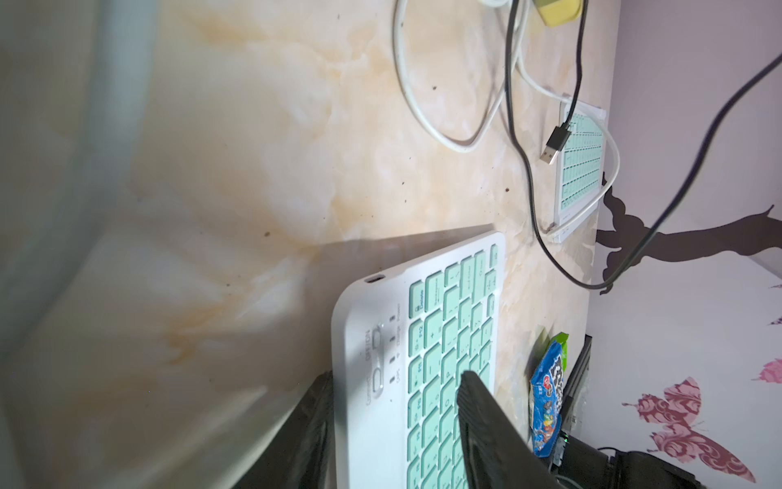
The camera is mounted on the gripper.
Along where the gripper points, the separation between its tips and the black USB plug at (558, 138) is 19 cm.
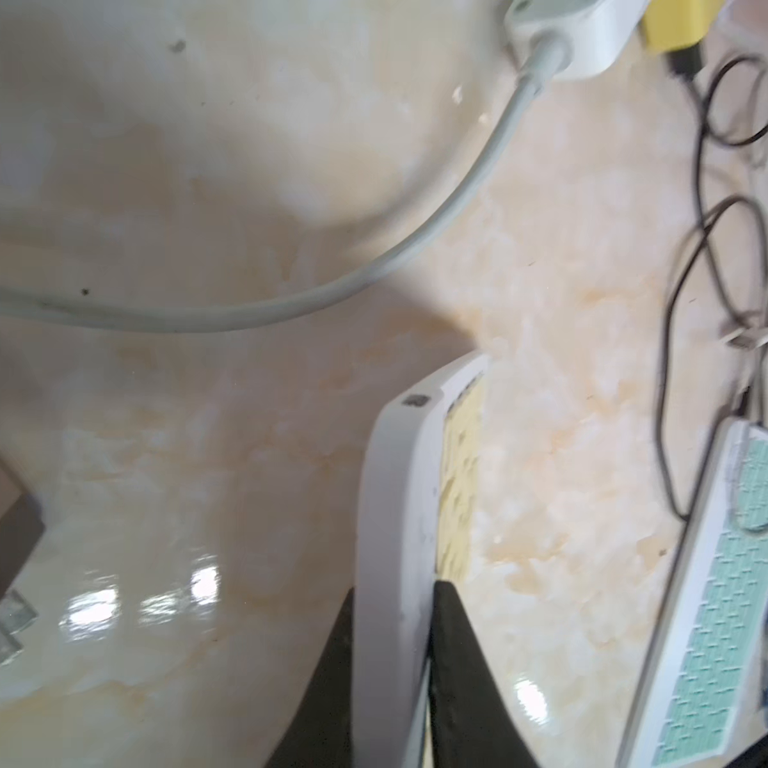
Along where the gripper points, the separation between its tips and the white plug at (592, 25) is 12 cm.
